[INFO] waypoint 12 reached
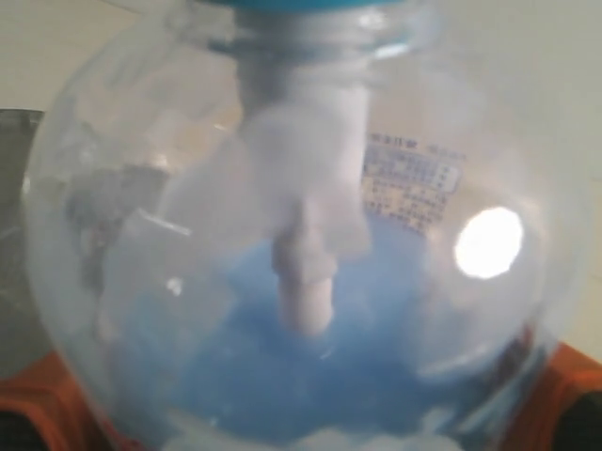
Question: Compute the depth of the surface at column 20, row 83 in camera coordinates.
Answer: about 0.387 m

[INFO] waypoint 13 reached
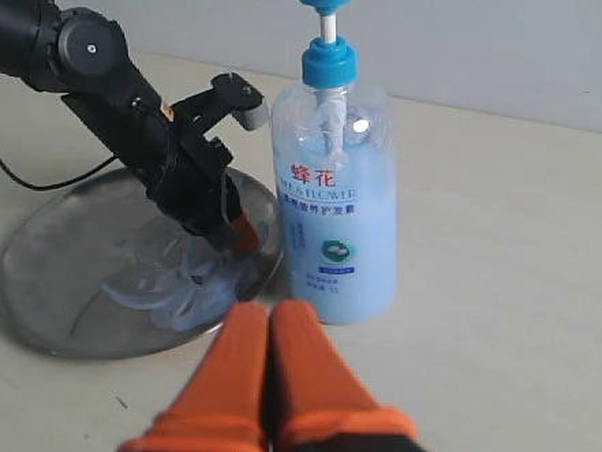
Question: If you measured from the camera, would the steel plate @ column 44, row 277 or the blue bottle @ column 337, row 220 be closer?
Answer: the blue bottle

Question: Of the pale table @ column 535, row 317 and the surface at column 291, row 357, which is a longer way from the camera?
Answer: the pale table @ column 535, row 317

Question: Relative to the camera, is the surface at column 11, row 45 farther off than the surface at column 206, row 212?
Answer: no

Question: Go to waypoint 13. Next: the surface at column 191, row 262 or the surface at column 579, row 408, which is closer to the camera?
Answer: the surface at column 579, row 408

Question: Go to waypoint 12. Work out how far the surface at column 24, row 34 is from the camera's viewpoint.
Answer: about 0.446 m

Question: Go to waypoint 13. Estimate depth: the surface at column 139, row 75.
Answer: about 0.471 m

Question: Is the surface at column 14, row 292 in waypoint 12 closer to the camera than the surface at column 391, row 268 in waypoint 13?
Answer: yes

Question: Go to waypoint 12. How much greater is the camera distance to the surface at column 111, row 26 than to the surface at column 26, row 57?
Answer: about 0.076 m

